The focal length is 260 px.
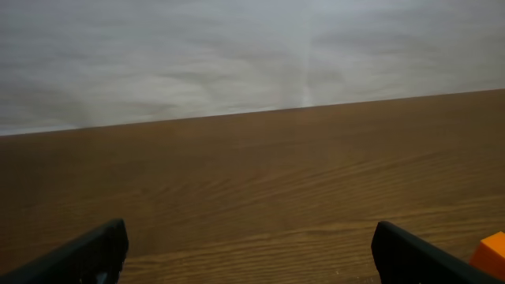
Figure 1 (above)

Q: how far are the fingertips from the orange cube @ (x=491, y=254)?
23.9 cm

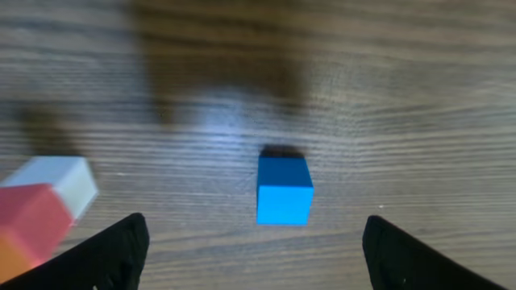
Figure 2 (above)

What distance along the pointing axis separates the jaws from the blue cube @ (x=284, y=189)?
2.7 cm

